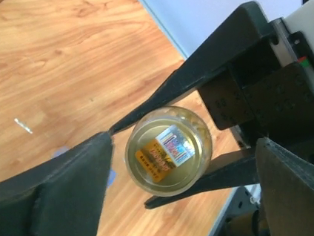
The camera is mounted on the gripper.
Tell me which of the bottle seen at (167, 151) and point (88, 180) is more distant from the lens.
Answer: the bottle seen at (167, 151)
What distance separates point (270, 227) from the camera? Roughly is fine. Write numbers in words.
Answer: one hundred twenty-two millimetres
Is the distance from the camera to point (67, 39) greater than the distance to point (56, 121)? Write 1 for yes and 0 for no.
Answer: 1
How far does point (186, 186) lie from the point of view of this shot? Roughly is fine. Write numbers in words.
Answer: one hundred forty-two millimetres
Tell me how far into the scene point (94, 100) sits, measured from the camera. Roughly is fine. Write numbers in words.
Answer: four hundred fifty millimetres
Distance between the bottle seen at (167, 151) and point (186, 186) please
Roughly is fine. Write numbers in words.
Answer: nineteen millimetres
camera to point (166, 110) distance pls
Roughly is fine. Write numbers in words.
Answer: one hundred fifty-nine millimetres
